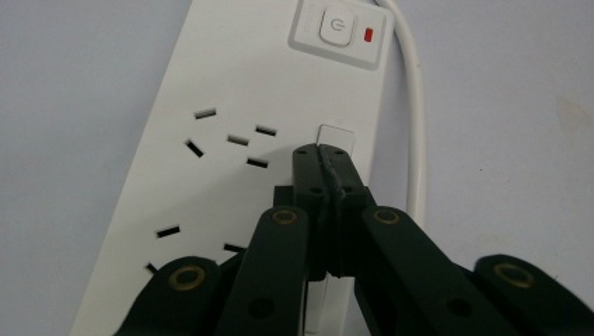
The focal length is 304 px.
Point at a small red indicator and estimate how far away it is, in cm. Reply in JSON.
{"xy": [369, 33], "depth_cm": 12.7}
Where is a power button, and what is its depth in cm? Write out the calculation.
Pixel: (335, 27)
Edges: (321, 22), (351, 29)
Span in pixels = √((351 − 321)² + (29 − 22)²) = 31 px
Real span ≈ 1.3 cm
Distance from the camera = focal length × real span ÷ span in pixels = 304 × 1.3 ÷ 31 = 12.7 cm
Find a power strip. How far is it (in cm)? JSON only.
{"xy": [232, 168], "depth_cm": 10.9}
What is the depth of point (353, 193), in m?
0.078
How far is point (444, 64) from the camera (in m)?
0.159
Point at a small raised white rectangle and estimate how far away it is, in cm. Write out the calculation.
Pixel: (335, 138)
Edges: (318, 132), (353, 142)
Span in pixels = √((353 − 318)² + (142 − 132)²) = 36 px
Real span ≈ 1.4 cm
Distance from the camera = focal length × real span ÷ span in pixels = 304 × 1.4 ÷ 36 = 11.8 cm
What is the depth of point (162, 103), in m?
0.112
